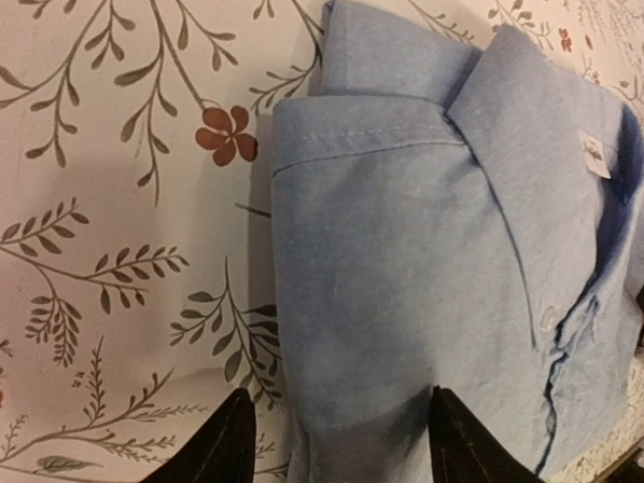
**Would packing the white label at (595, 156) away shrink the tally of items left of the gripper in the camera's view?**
No.

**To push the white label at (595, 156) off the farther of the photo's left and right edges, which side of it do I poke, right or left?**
Right.

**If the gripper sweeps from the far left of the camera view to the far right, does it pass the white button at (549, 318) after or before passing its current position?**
After.

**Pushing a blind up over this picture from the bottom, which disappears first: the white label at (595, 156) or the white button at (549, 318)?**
The white button.

